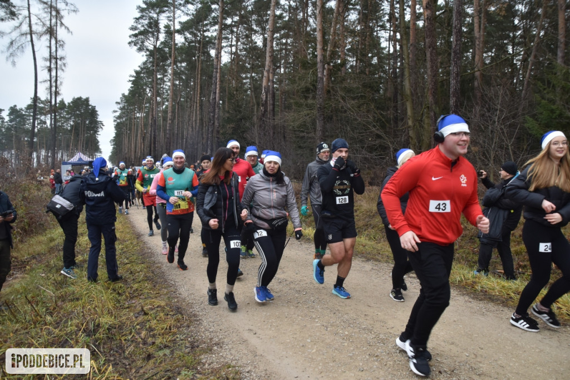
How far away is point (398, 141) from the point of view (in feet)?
49.2

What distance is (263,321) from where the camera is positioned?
439cm

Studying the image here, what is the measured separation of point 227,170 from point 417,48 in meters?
15.5

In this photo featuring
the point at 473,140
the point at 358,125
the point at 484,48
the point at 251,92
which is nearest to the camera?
the point at 473,140

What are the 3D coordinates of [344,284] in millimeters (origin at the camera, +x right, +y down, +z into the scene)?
(971, 1531, 5711)

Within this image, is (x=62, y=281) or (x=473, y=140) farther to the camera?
(x=473, y=140)

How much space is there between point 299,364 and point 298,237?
1.63 metres

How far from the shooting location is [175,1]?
3016cm

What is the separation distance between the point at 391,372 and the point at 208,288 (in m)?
3.05

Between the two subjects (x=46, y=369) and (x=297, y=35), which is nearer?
(x=46, y=369)

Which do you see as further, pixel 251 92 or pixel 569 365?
pixel 251 92

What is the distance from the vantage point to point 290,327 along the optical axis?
13.7ft

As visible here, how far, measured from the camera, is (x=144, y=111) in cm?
6291

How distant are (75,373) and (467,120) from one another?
42.8 feet

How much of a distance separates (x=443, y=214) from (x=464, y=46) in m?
19.7

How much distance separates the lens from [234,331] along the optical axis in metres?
4.15

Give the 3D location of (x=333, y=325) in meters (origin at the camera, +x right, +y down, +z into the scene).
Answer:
(0.58, 1.61, 4.21)

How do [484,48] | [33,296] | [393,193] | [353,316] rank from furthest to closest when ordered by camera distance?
[484,48]
[33,296]
[353,316]
[393,193]

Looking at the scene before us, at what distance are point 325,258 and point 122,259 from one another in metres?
4.79

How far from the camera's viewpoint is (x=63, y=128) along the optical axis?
77000 millimetres

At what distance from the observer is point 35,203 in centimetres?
1305

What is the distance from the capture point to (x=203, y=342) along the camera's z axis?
3926 mm

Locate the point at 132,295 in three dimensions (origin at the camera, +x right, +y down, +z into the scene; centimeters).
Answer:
(-234, 161, 539)
